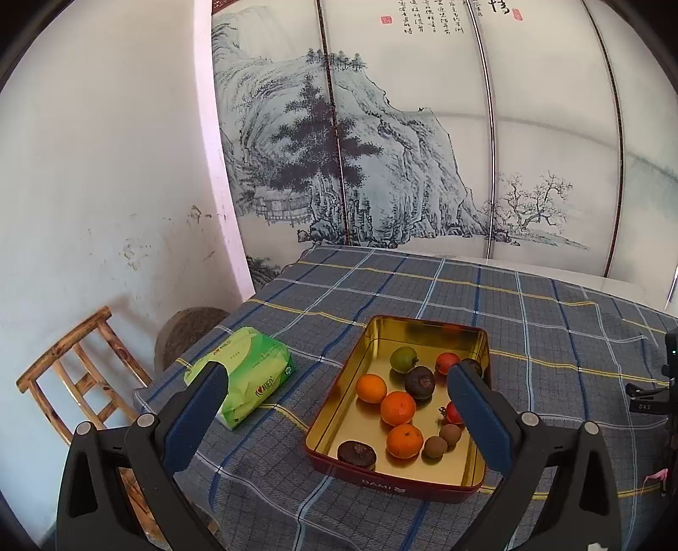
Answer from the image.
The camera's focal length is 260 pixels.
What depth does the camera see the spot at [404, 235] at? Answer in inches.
33.1 inches.
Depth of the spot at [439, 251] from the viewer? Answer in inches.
32.5 inches.
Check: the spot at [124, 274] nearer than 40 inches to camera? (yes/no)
Yes.
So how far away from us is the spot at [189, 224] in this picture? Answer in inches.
35.8 inches.
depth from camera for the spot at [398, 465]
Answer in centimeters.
22.7 centimeters.
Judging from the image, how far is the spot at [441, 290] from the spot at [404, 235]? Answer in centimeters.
36.0 centimeters.
